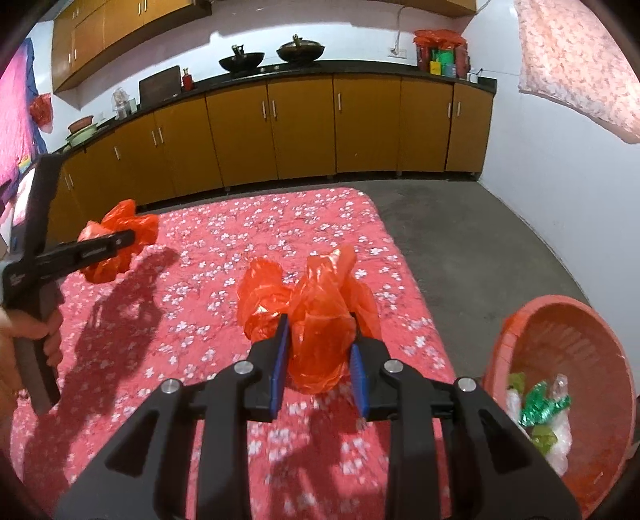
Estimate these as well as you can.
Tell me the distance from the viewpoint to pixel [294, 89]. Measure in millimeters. 1145mm
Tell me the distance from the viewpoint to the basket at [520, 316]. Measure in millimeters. 174mm
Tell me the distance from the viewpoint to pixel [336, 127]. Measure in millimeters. 1319mm
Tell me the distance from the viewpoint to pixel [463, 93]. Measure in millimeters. 1123mm
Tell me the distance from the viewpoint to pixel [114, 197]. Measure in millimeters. 1401mm
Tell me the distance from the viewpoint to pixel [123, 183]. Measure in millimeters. 1348mm
